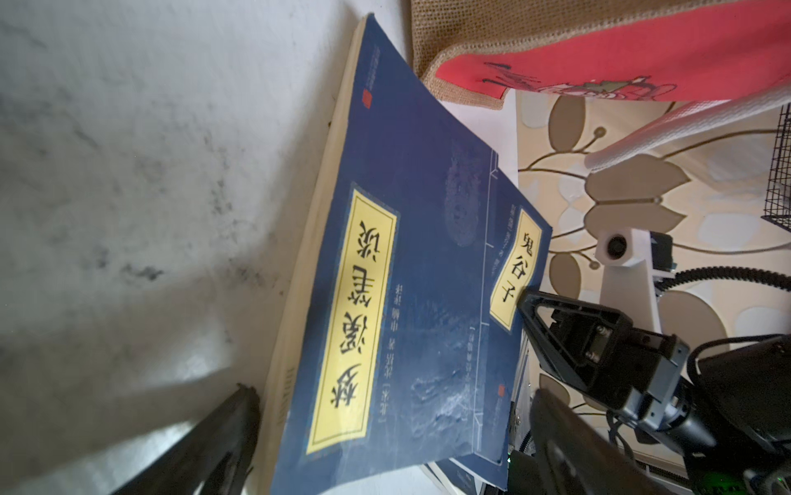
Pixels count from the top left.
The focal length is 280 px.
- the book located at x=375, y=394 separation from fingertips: 2cm.
